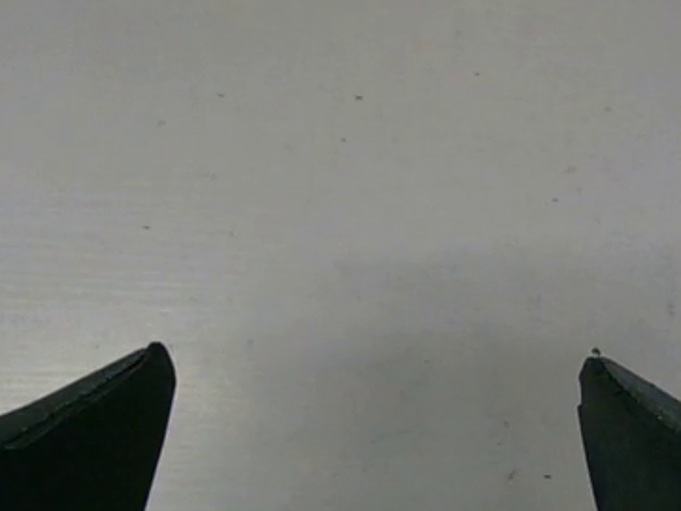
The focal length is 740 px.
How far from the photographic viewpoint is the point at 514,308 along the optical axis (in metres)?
0.312

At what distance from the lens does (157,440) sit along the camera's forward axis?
146 mm

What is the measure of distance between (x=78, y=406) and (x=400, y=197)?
0.743 ft

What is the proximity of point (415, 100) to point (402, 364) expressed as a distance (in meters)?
0.124

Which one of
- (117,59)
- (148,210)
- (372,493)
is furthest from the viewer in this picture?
(117,59)

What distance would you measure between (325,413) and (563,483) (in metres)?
0.100

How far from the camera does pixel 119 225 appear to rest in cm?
30.8

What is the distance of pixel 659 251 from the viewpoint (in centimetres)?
32.8

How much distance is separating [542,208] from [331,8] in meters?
0.137

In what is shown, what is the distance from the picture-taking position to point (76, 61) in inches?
13.05

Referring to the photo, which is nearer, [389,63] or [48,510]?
[48,510]

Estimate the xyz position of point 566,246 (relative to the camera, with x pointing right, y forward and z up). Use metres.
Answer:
(0.102, 0.324, 0.004)

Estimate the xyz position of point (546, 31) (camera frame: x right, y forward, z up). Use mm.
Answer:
(103, 363, 112)

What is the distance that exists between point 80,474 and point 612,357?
251 mm

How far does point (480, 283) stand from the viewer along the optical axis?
314mm

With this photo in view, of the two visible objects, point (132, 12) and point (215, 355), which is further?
point (132, 12)

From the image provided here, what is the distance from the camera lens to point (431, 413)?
0.293 meters

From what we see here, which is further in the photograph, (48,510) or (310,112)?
(310,112)

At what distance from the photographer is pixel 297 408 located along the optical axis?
0.289 m

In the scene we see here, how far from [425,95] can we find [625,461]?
0.252 meters

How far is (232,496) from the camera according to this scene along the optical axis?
0.903ft

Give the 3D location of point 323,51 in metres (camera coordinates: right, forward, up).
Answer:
(-0.007, 0.346, 0.094)

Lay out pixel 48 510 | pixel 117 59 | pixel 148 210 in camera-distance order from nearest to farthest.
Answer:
pixel 48 510
pixel 148 210
pixel 117 59
